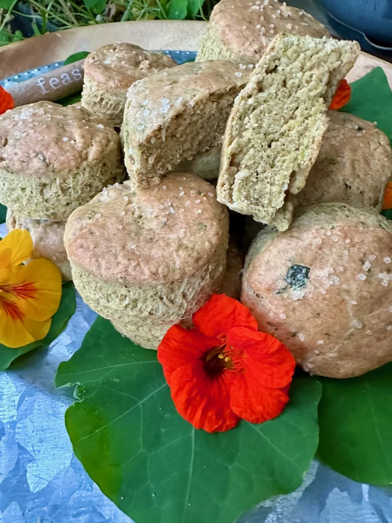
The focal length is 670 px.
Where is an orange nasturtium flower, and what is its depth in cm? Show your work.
Pixel: (225, 367)
Endpoints: (170, 327), (281, 411)
Size in the image = sqrt((281 - 170)**2 + (411 - 327)**2) = 139 px
Physical size ~ 4.8 cm
Distance from the camera = focal length * physical size / size in the image = 670 * 4.8 / 139 = 23.1 cm
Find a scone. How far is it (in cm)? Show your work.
Pixel: (280, 125)
Endpoints: (242, 213), (318, 39)
Size in the image = sqrt((318 - 242)**2 + (213 - 39)**2) = 190 px
Physical size ~ 6.1 cm
Distance from the camera = focal length * physical size / size in the image = 670 * 6.1 / 190 = 21.5 cm
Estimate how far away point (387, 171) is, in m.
0.26
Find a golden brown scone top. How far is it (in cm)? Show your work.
Pixel: (147, 231)
Endpoints: (66, 246), (227, 215)
Size in the image = sqrt((227 - 66)**2 + (246 - 215)**2) = 164 px
Physical size ~ 5.5 cm
Distance from the camera = focal length * physical size / size in the image = 670 * 5.5 / 164 = 22.5 cm
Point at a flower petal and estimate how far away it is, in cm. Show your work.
Pixel: (202, 398)
Endpoints: (177, 369), (229, 428)
Size in the image = sqrt((229 - 177)**2 + (428 - 369)**2) = 79 px
Physical size ~ 2.7 cm
Distance from the camera = focal length * physical size / size in the image = 670 * 2.7 / 79 = 22.9 cm
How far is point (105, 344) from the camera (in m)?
0.27
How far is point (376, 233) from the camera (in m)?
0.23
